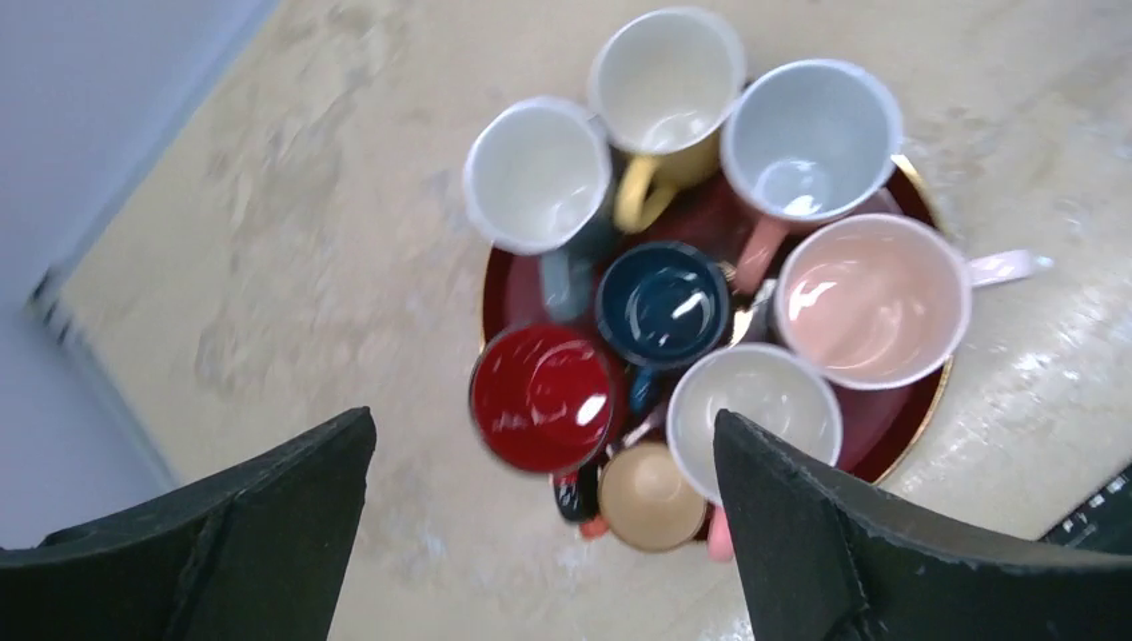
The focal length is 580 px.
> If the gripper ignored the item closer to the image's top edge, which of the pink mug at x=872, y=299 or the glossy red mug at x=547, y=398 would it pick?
the glossy red mug
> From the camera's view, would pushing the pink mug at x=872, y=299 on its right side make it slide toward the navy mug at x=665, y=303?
yes
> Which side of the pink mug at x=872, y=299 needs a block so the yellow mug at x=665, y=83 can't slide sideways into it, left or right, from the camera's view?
left
